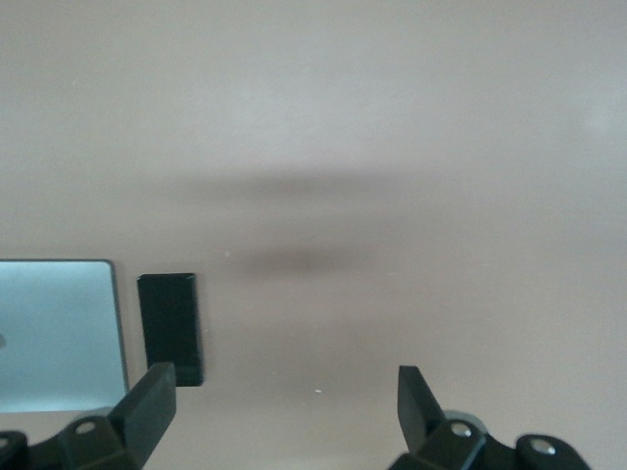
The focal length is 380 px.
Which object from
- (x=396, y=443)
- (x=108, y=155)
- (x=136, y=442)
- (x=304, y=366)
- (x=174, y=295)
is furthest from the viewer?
(x=396, y=443)

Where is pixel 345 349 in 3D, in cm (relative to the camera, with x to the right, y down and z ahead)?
(4.1, 15.6, 52.6)

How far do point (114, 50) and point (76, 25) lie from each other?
45 millimetres

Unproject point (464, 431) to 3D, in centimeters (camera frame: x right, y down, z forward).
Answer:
(4.0, 5.3, 10.2)

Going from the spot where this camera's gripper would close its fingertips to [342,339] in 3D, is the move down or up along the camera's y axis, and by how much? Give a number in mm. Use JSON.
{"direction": "down", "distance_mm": 82}

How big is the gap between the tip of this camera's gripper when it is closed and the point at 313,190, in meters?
0.333

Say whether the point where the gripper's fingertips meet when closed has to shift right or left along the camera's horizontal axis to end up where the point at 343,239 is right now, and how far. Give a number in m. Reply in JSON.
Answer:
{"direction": "right", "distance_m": 0.046}

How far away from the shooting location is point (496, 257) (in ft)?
1.669

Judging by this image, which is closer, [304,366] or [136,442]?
[136,442]

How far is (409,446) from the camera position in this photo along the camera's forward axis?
0.134 metres

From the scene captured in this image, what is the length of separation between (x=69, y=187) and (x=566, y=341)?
2.303ft

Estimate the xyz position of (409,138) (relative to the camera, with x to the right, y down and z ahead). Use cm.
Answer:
(11.5, -12.1, 46.7)

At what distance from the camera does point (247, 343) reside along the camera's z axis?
51.5cm

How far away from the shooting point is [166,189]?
0.464 m

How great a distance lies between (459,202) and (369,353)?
9.44 inches

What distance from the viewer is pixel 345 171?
0.472 metres

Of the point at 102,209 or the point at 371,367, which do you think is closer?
the point at 102,209

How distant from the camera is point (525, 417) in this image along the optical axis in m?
0.568

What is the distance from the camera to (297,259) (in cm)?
49.4

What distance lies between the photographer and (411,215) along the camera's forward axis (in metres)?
0.489

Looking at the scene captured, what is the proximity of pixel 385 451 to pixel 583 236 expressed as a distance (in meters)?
0.419

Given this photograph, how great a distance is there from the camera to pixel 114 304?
19.11 inches

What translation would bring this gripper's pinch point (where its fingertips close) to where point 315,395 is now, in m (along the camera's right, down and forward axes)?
(0.011, 0.166, 0.375)

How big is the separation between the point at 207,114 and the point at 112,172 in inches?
5.37

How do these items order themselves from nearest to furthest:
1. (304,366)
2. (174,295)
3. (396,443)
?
(174,295) → (304,366) → (396,443)

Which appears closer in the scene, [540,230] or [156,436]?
[156,436]

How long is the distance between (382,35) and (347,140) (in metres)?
0.126
